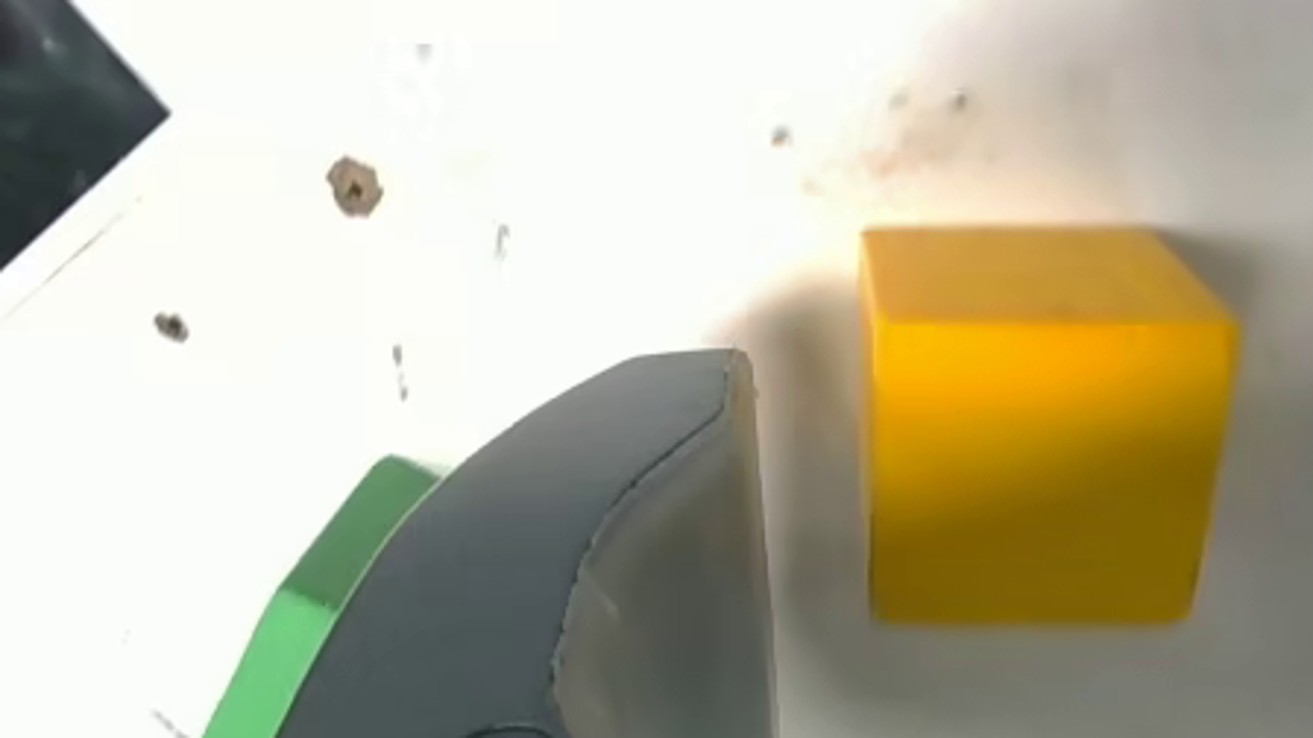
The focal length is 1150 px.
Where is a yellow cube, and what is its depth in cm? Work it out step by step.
Location: (1050, 370)
Edge pixels: (866, 426), (1223, 426)
Size in pixels = 1223 - 866 = 357 px
Physical size ~ 3.9 cm
Depth = focal length * physical size / size in pixels = 1150 * 3.9 / 357 = 12.6 cm
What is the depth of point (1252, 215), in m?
0.155
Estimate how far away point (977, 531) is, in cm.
13.3
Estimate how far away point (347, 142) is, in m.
0.159
